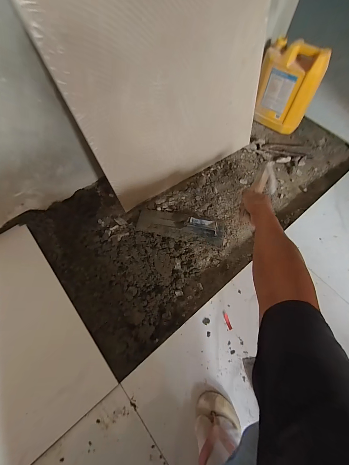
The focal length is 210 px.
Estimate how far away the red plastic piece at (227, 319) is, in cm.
55.8
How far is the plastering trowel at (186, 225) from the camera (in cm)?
69.9
